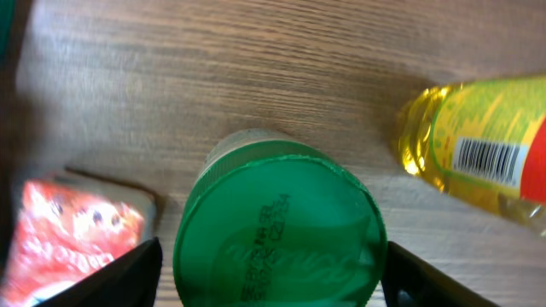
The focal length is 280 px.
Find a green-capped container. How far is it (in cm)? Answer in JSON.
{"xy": [281, 246], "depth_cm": 8.0}
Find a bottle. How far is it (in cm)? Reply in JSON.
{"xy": [471, 139], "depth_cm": 12.2}
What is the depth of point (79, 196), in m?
0.128
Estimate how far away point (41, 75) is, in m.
0.140
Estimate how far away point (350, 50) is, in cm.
15.9
